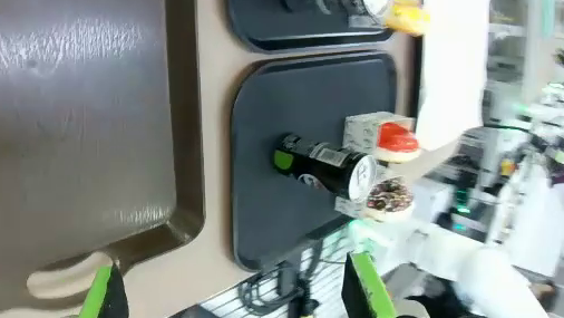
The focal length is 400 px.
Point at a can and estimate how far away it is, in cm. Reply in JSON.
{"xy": [343, 172], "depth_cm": 40.4}
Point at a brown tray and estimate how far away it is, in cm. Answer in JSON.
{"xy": [31, 127], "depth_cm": 29.7}
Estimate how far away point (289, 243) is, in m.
0.556
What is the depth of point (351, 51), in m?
0.523
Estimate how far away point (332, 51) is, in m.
0.499
